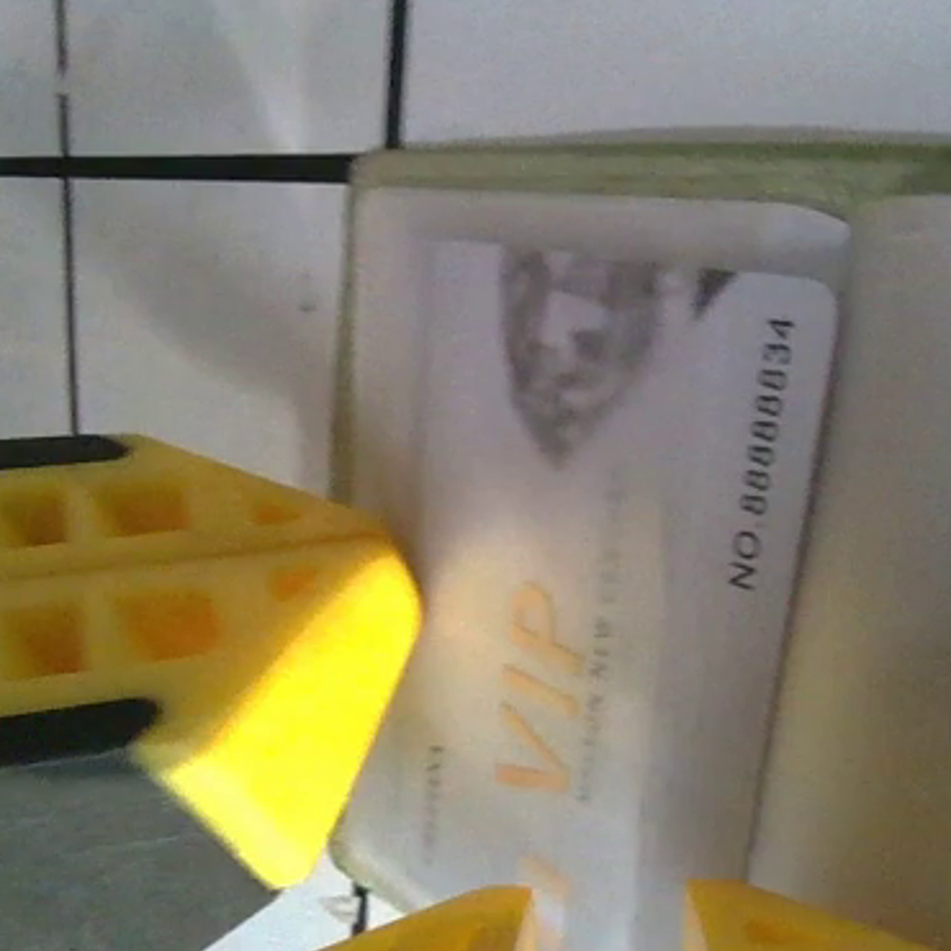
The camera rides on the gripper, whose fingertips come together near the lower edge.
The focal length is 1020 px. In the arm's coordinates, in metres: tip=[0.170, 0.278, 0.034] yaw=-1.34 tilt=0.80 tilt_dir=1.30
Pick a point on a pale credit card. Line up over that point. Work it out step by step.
Pale credit card: at (620, 420)
Where the gripper would land: (710, 877)
Offset right in the image: about -0.009 m
Offset up in the image: about 0.047 m
Image right, in the arm's axes = (cos(yaw), sin(yaw)) = (cos(-1.34), sin(-1.34)) = (0.229, -0.973)
Image up, in the arm's axes = (-sin(yaw), cos(yaw)) = (0.973, 0.229)
Move = offset right * image right + offset up * image up = -0.009 * (0.229, -0.973) + 0.047 * (0.973, 0.229) = (0.044, 0.020) m
Target = tip + move = (0.170, 0.278) + (0.044, 0.020) = (0.214, 0.298) m
Distance to move = sqrt(0.044^2 + 0.020^2) = 0.048 m
Already lined up (within 0.02 m)? 0.048 >= 0.02, so no
